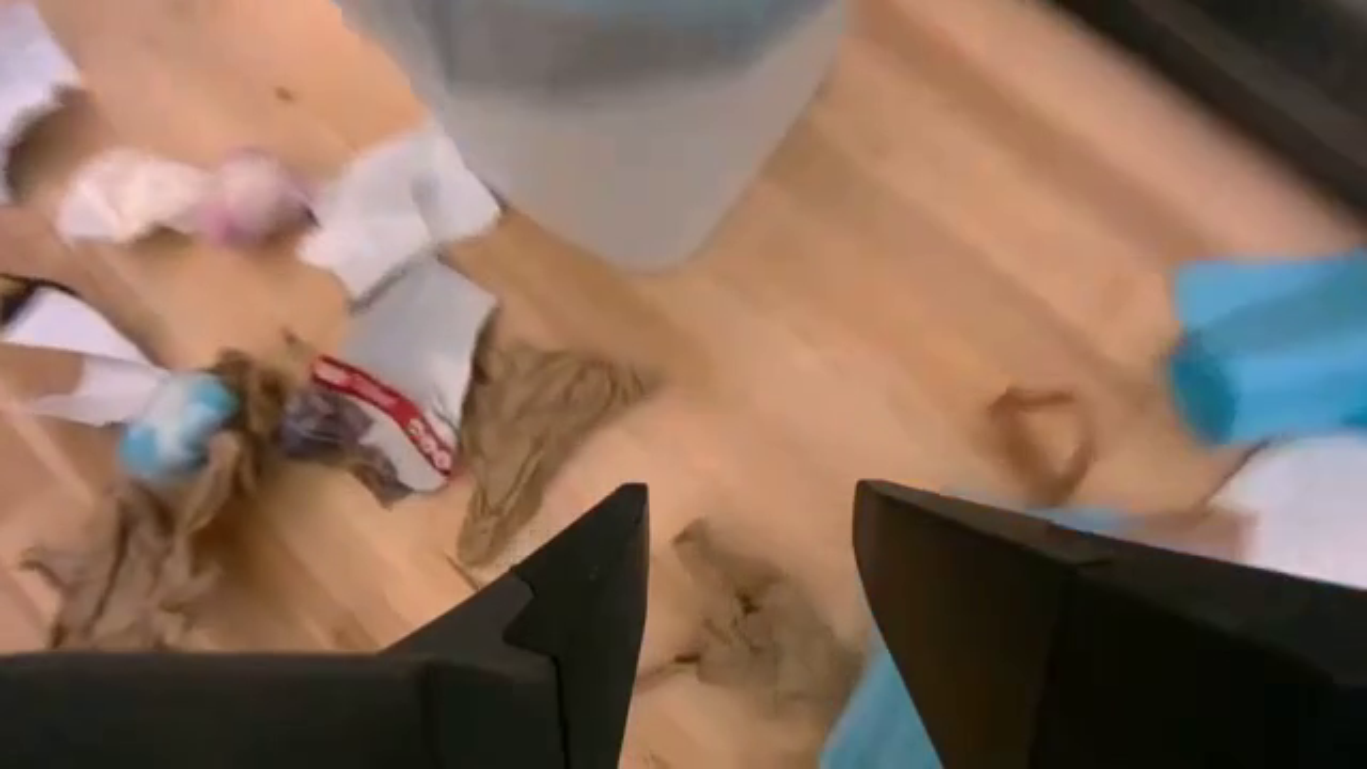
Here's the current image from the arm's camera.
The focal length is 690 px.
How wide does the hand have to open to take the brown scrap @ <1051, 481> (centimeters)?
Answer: It measures about 4.5 centimeters.
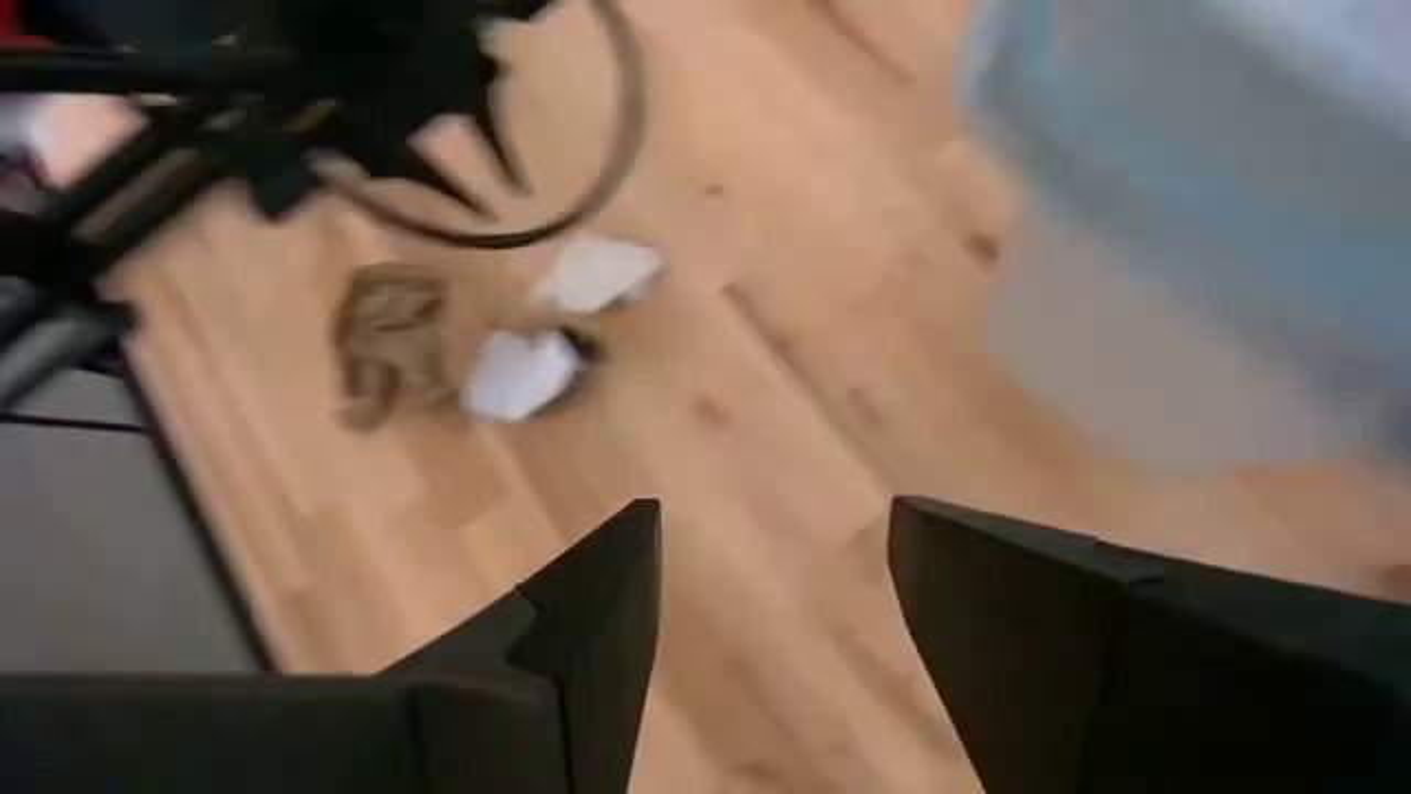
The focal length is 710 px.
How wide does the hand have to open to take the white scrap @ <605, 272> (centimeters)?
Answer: It measures about 6.8 centimeters.
